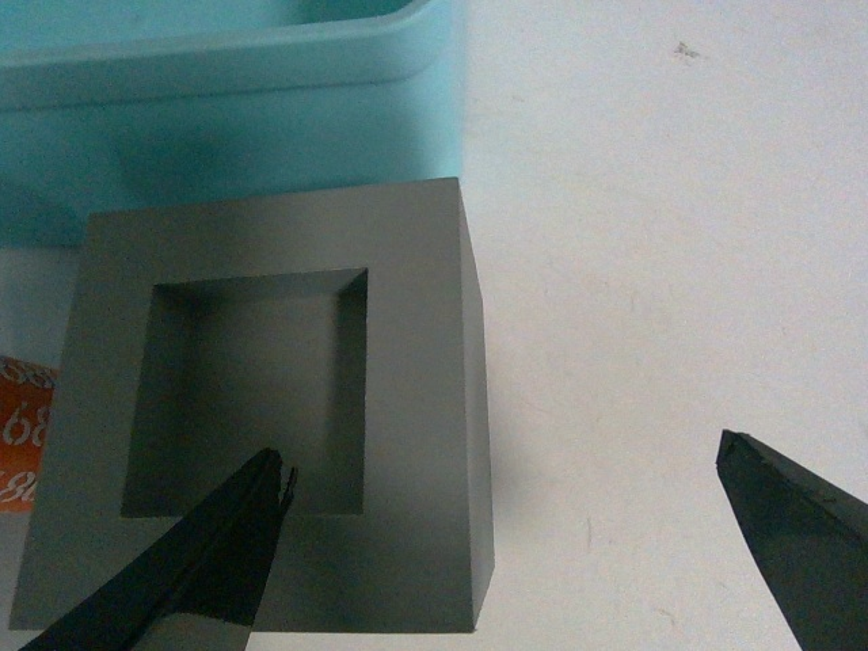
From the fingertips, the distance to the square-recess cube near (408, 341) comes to 27 millimeters.
